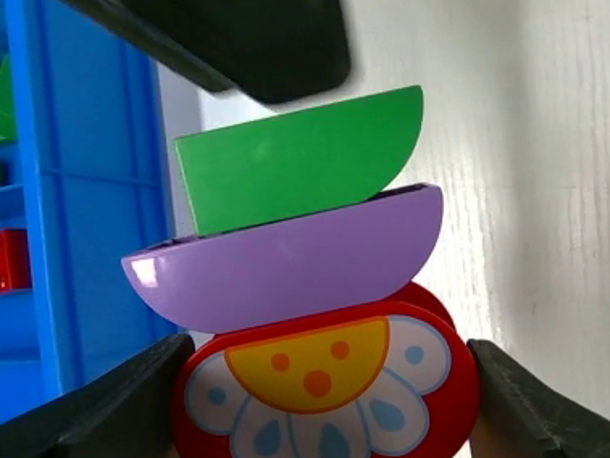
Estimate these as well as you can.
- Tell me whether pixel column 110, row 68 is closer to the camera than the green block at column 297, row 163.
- no
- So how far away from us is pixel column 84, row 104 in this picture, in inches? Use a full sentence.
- Pixel column 84, row 104 lies at roughly 12 in from the camera.
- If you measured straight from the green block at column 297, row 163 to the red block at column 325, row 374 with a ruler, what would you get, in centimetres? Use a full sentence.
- The 3D distance between the green block at column 297, row 163 and the red block at column 325, row 374 comes to 4 cm.
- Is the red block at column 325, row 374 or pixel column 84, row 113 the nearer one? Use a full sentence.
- In the depth comparison of the red block at column 325, row 374 and pixel column 84, row 113, the closer one is the red block at column 325, row 374.
